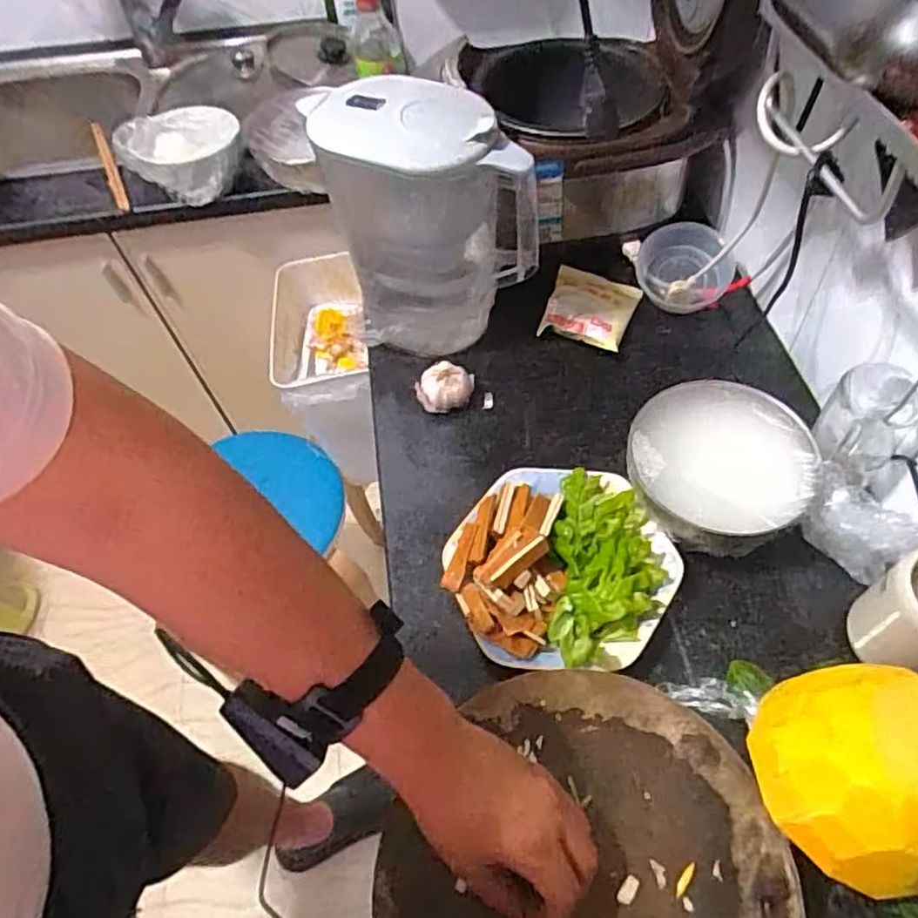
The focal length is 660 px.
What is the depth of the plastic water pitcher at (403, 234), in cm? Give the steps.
Endpoints: (383, 74), (464, 350)
Physical size ≈ 30.4 cm
Size in pixels = sqrt((464 - 383)^2 + (350 - 74)^2) = 288 px
Distance = focal length * physical size / size in pixels = 660 * 30.4 / 288 = 69.7 cm
